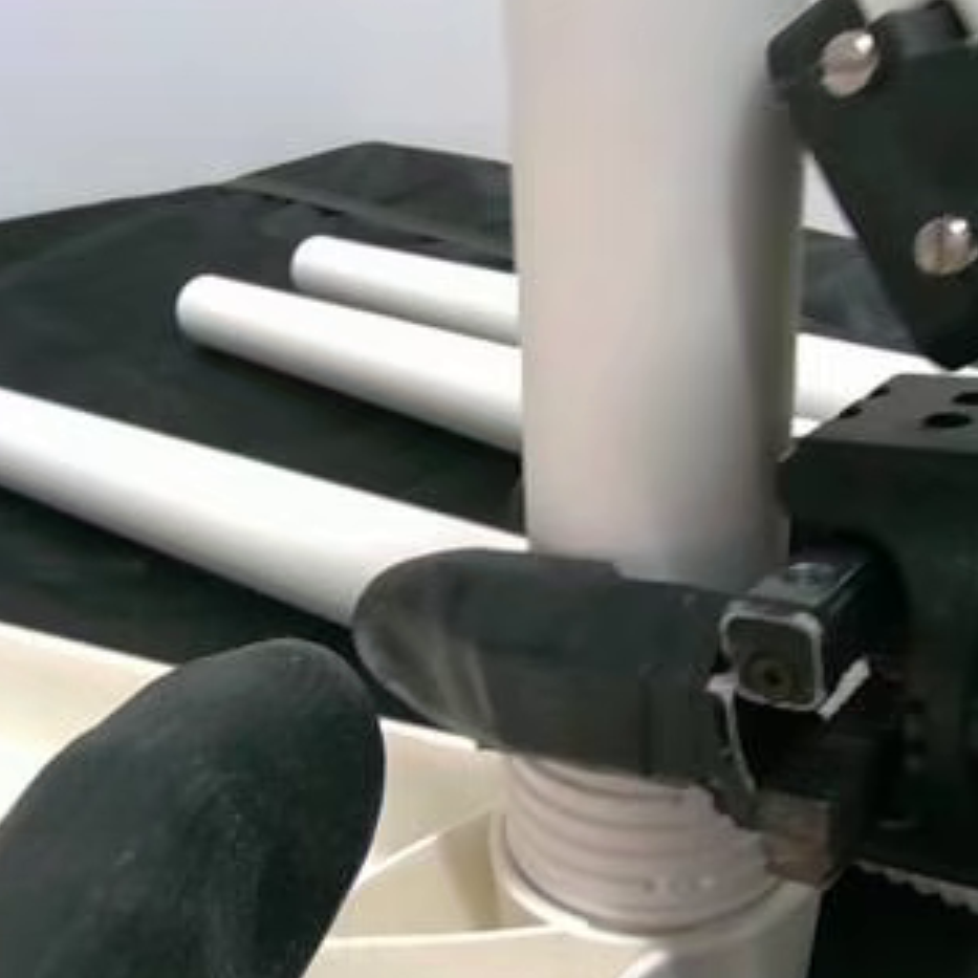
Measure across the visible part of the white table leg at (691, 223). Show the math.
Actual size: about 3.6 cm
Endpoints: (514, 223), (797, 223)
Size in the image = 797 - 514 = 283 px
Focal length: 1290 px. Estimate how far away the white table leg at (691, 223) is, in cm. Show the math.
Distance = focal length * actual size / size in the image = 1290 * 3.6 / 283 = 16.4 cm
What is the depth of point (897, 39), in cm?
13.3
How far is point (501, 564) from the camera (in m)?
0.183
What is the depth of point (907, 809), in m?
0.179
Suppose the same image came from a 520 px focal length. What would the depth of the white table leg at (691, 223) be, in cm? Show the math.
Distance = focal length * actual size / size in the image = 520 * 3.6 / 283 = 6.6 cm
